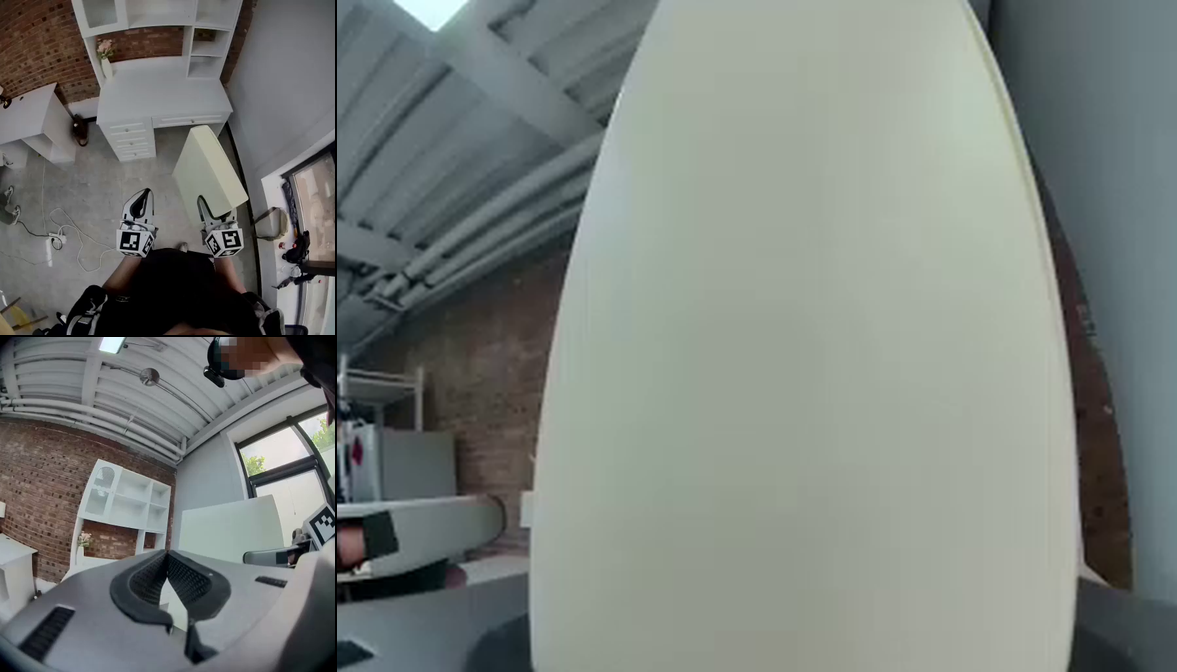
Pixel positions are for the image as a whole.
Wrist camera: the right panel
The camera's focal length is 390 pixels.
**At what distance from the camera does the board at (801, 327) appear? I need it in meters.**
Approx. 0.06m

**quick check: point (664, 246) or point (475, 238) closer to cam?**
Point (664, 246)

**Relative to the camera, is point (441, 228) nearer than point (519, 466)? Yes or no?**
No

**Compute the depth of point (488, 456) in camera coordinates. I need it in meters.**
Approx. 2.09m

